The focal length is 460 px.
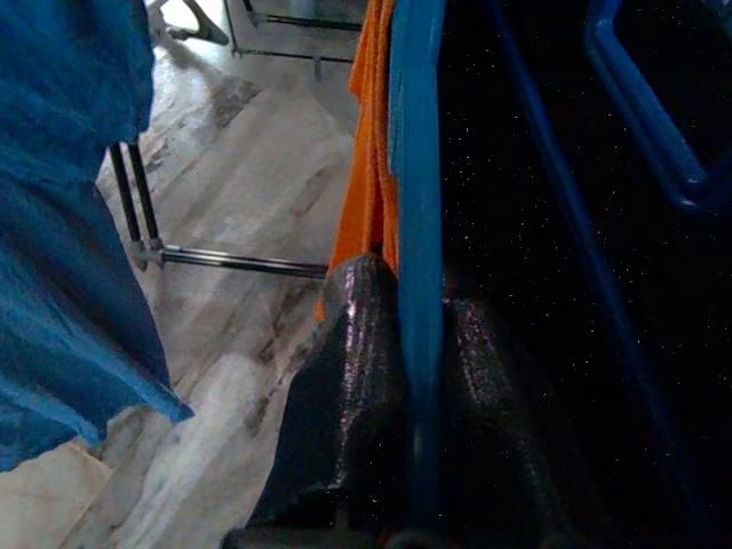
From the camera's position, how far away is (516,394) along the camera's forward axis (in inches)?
2.37

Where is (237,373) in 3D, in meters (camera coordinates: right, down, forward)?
(-0.226, 0.183, 0.821)

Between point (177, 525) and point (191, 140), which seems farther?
point (191, 140)

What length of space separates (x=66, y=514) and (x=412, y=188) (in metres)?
0.864

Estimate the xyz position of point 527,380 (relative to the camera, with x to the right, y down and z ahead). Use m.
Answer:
(0.022, 0.015, 0.063)

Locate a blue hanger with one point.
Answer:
(414, 172)

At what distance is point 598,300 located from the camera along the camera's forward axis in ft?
0.556

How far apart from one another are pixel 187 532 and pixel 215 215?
579mm

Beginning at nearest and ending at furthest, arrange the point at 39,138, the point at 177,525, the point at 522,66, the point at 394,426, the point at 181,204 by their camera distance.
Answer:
the point at 394,426 → the point at 522,66 → the point at 39,138 → the point at 177,525 → the point at 181,204

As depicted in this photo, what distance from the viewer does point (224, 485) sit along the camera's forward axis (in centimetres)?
73.1

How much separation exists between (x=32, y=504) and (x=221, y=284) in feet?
1.447

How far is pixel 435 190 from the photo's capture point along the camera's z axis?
75mm

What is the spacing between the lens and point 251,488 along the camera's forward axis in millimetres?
731

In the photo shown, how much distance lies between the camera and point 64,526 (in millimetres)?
695

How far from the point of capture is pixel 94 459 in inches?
29.16

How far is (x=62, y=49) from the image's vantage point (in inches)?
11.01

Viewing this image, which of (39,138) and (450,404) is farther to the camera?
(39,138)

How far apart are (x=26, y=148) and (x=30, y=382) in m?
0.238
